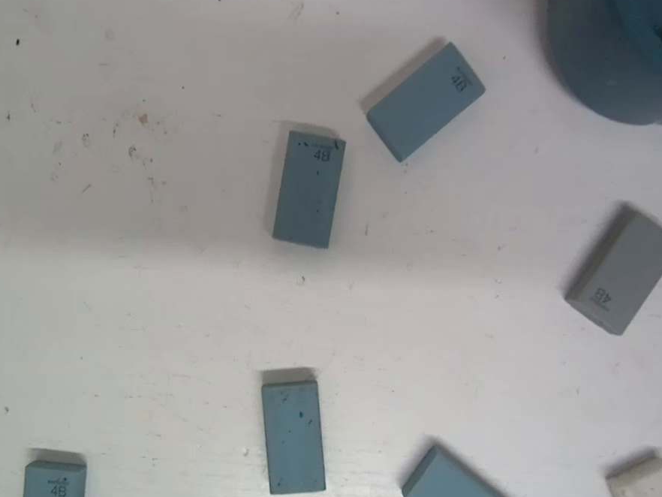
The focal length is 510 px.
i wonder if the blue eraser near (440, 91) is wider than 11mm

yep

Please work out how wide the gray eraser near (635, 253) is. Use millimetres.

27

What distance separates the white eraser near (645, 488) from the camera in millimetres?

214

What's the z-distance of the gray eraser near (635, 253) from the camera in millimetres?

212

